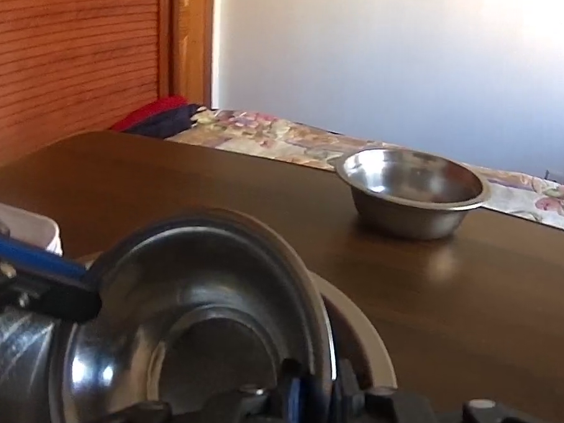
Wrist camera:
Hey, how wide's the steel bowl at pixel (409, 179)? Answer in centimeters. Number only.
10.3
Give the depth of the steel bowl at pixel (409, 179) relative to the camera. Answer in centimeters. Number only.
39.8
How far from the floral cover at pixel (253, 134) is the steel bowl at pixel (409, 179)? Answer in centimeters. Number only.
104.4
